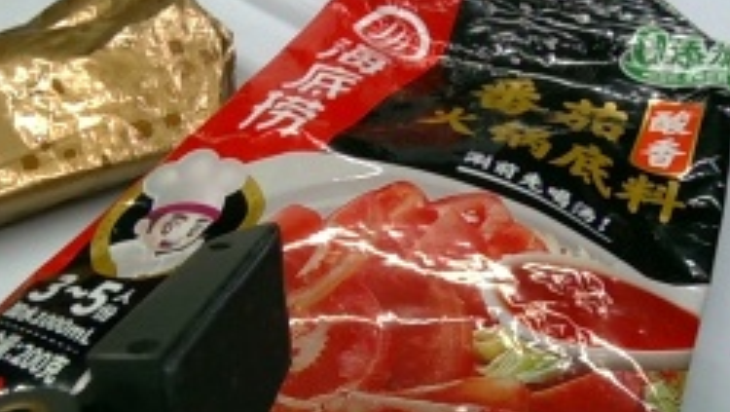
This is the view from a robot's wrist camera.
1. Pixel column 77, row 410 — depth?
2.5 inches
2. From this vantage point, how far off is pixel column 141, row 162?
7.8 inches
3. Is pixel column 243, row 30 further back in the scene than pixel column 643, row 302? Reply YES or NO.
YES
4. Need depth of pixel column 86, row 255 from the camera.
5.9 inches
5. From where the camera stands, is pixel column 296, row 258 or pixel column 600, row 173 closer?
pixel column 296, row 258
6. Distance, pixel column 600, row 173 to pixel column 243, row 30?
6.6 inches
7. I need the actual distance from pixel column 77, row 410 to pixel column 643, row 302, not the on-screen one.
4.5 inches
